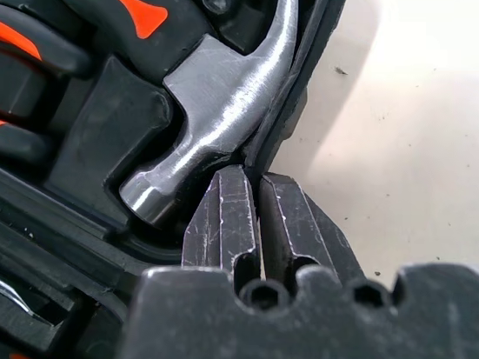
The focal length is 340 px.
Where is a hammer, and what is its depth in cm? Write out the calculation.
Location: (224, 89)
Opposite edges: (185, 59), (255, 127)
Apparent size = sqrt((255 - 185)**2 + (127 - 59)**2) = 98 px
Physical size ~ 2.7 cm
Depth = focal length * physical size / apparent size = 340 * 2.7 / 98 = 9.4 cm
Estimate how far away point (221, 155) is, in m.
0.096
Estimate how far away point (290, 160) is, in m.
0.126
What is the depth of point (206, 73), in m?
0.095
